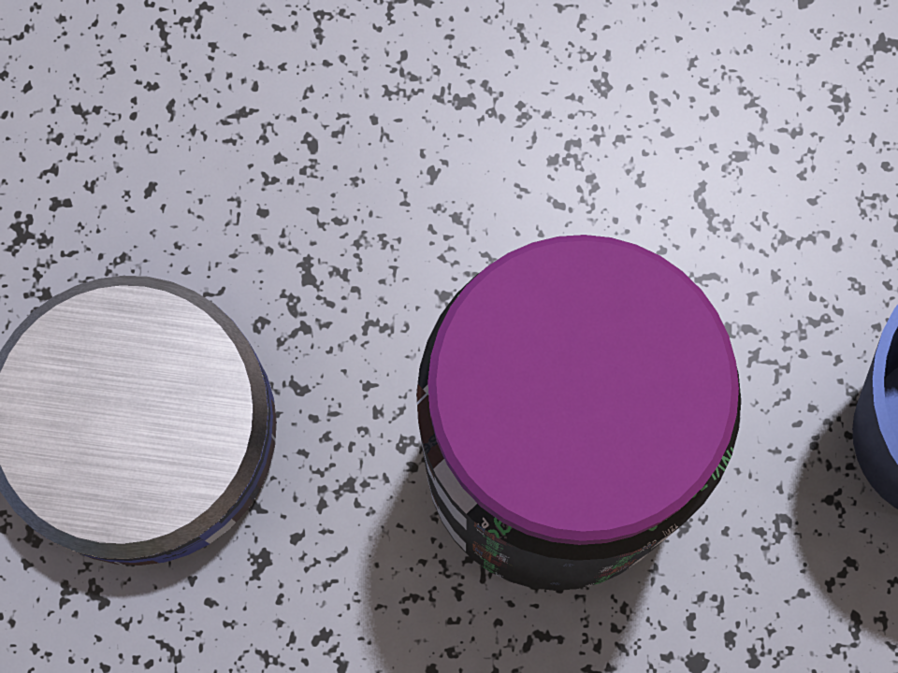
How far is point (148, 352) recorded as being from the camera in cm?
55.5

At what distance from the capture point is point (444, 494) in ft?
1.54

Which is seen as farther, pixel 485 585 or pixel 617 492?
pixel 485 585

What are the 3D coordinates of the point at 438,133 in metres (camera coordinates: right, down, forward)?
(-0.003, -0.066, 0.604)

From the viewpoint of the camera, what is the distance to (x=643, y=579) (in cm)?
57.6

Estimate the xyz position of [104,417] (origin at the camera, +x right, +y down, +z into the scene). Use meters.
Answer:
(-0.101, 0.024, 0.552)

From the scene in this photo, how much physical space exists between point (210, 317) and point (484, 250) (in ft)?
0.31

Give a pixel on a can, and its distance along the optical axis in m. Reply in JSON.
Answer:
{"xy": [133, 421], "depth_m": 0.551}

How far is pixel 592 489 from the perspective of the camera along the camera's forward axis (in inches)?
17.17

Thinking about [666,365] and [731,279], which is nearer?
[666,365]

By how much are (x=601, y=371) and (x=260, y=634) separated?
0.18m

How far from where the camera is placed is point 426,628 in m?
0.57

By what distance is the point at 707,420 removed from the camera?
1.440ft

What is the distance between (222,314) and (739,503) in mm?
169

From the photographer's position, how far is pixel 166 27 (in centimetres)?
61.2

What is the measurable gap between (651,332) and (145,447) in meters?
0.18

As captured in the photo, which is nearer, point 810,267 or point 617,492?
point 617,492

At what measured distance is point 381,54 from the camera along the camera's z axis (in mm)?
610
